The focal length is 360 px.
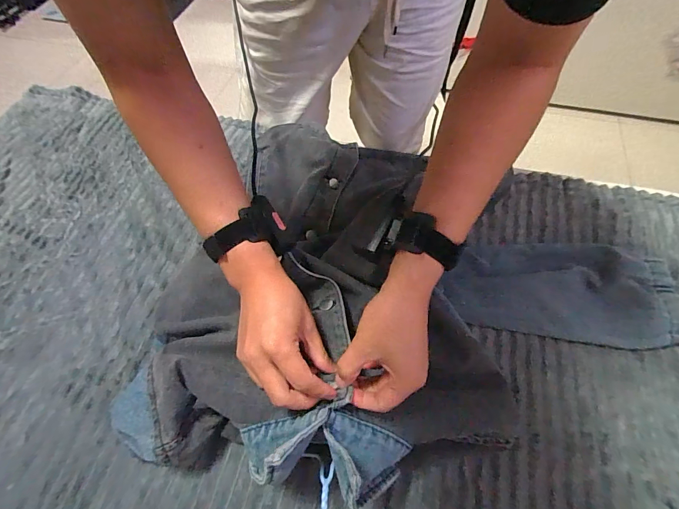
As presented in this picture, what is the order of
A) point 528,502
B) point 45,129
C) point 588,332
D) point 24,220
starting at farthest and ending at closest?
point 45,129 > point 24,220 > point 588,332 > point 528,502

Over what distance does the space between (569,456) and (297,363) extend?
344 mm

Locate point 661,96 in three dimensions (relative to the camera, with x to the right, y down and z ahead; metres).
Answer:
(1.120, -0.552, 1.307)

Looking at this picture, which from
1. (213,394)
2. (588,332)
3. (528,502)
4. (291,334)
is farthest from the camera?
(588,332)

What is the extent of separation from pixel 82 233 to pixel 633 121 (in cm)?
174.4

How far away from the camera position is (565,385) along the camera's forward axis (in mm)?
466

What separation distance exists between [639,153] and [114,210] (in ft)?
5.604

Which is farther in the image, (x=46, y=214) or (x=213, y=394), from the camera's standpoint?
(x=46, y=214)

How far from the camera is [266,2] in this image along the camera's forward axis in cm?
50.3

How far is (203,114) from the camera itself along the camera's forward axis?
0.345 m

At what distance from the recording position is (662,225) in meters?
0.566

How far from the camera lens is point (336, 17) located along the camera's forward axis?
511mm

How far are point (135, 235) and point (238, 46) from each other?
1.370ft

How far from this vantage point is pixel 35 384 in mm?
450

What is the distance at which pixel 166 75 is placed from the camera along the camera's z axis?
31.5cm

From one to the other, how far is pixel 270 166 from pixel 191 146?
257 mm

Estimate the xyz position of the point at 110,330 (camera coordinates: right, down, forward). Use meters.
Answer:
(-0.320, 0.105, 0.488)

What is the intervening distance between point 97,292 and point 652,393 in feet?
2.464

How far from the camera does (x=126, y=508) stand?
39.2cm

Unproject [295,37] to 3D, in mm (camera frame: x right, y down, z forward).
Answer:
(-69, -332, 544)

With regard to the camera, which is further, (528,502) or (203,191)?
(528,502)

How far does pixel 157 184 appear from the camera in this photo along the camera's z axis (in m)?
0.612

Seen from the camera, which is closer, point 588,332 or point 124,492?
point 124,492
